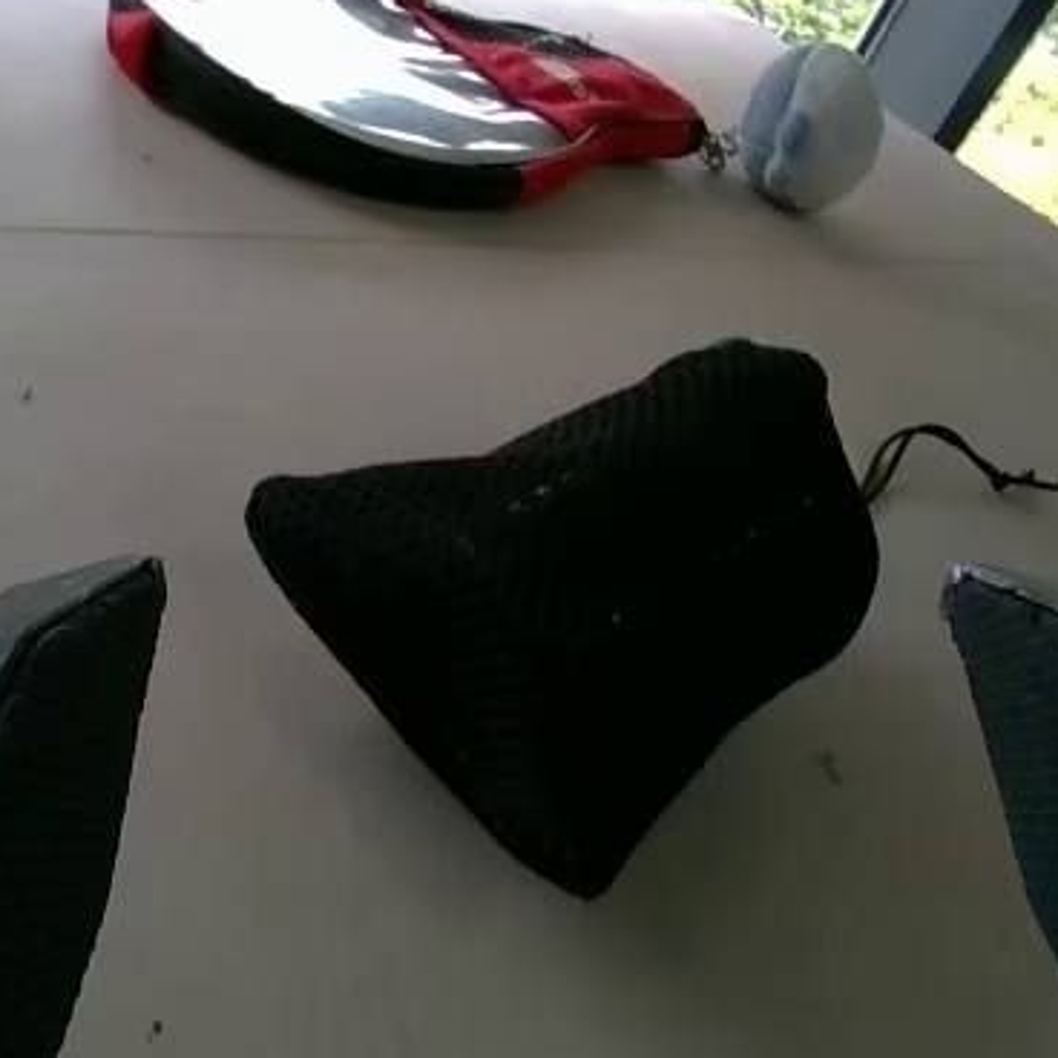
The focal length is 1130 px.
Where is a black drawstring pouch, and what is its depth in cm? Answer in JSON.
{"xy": [564, 608], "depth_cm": 18.0}
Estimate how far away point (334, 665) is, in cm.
18.8
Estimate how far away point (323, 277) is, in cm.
30.2
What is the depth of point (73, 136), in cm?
31.7
